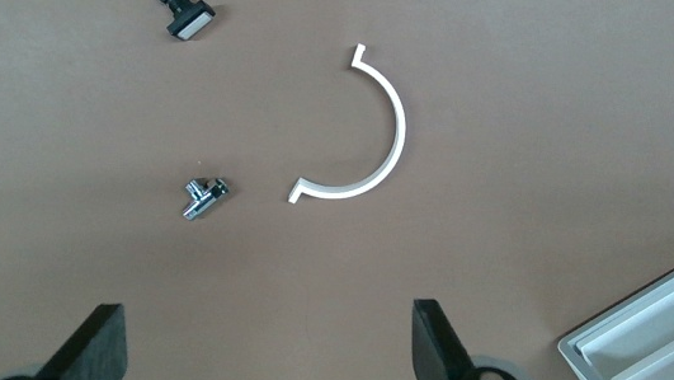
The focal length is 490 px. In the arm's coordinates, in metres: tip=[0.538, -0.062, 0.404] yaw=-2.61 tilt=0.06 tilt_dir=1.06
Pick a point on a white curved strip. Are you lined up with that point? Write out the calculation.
White curved strip: at (305, 186)
Spot straight below the gripper: (313, 138)
Offset right in the image ≈ -0.009 m
Offset up in the image ≈ -0.054 m
Image right, in the arm's axes = (cos(yaw), sin(yaw)) = (cos(-2.61), sin(-2.61)) = (-0.862, -0.507)
Image up, in the arm's axes = (-sin(yaw), cos(yaw)) = (0.507, -0.862)
Move = offset right · image right + offset up · image up = -0.009 · (-0.862, -0.507) + (-0.054) · (0.507, -0.862) = (-0.020, 0.051) m
Goal = tip + move = (0.538, -0.062) + (-0.020, 0.051) = (0.518, -0.011) m
Distance to move = √((-0.020)² + 0.051²) = 0.055 m
Lined up (within 0.02 m)? 0.055 ≥ 0.02, so no
